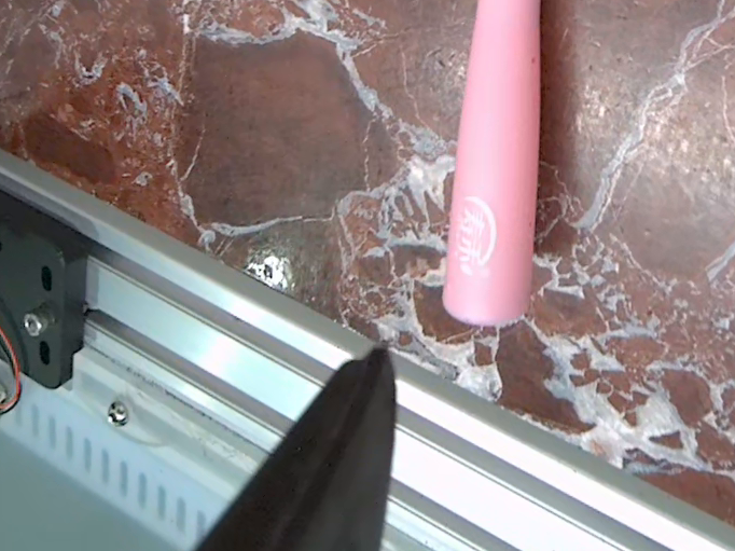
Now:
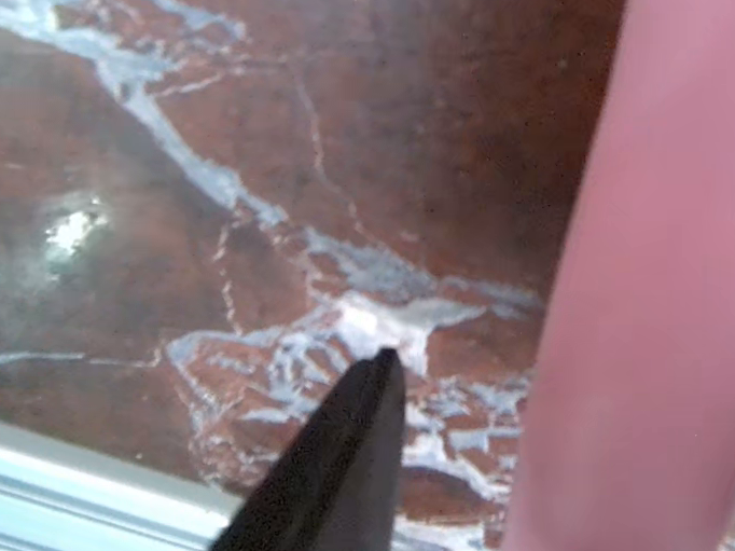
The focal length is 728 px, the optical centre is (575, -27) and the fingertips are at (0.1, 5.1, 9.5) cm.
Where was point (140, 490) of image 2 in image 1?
[308, 331]
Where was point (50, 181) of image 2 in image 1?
[309, 105]
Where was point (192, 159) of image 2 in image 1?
[361, 86]
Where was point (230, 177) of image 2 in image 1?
[373, 94]
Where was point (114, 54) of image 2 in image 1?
[343, 39]
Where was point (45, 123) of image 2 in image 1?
[314, 75]
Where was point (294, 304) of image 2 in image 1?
[392, 167]
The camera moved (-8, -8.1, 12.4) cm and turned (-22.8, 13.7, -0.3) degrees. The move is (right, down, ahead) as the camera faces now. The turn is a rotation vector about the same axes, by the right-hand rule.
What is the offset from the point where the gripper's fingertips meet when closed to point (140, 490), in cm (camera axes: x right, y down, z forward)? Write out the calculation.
Same point in image 1: (308, 331)
Lens distortion: small
Corrected for the turn = (308, 331) rotated by (22.8, -13.7, 0.3) degrees = (129, 35)
Disparity in y = 35 − 490 = -455 px
Pixels from centre = 35 − (-27) = 62 px
Depth = (focal length × move down − pixels from centre × move ahead) ÷ disparity = (728 × (-8.1) − 62 × 12.4) ÷ (-455) = (-5896.8 − 768.8) ÷ (-455) = -6665.6 ÷ (-455) = 14.6 cm
Right of the camera ≈ -8.7 cm
Down from the camera ≈ 9.6 cm
From the fingertips = (right, down, depth) − fingertips = (-8.7, 9.6, 14.6) − (0.1, 5.1, 9.5) = (-8.8, 4.5, 5.1) cm
Between the fingers? no
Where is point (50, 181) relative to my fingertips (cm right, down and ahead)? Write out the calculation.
Same point in image 1: (309, 105)
Lens distortion: small
Corrected for the turn = (309, 105) rotated by (22.8, -13.7, 0.3) degrees = (83, -194)
Disparity in y = -194 − 181 = -375 px
Pixels from centre = -194 − (-27) = -167 px
Depth = (focal length × move down − pixels from centre × move ahead) ÷ disparity = (728 × (-8.1) − (-167) × 12.4) ÷ (-375) = (-5896.8 − (-2070.8)) ÷ (-375) = -3826 ÷ (-375) = 10.2 cm
Right of the camera ≈ -7.4 cm
Down from the camera ≈ 2.7 cm
From the fingertips = (right, down, depth) − fingertips = (-7.4, 2.7, 10.2) − (0.1, 5.1, 9.5) = (-7.5, -2.4, 0.7) cm
Between the fingers? no
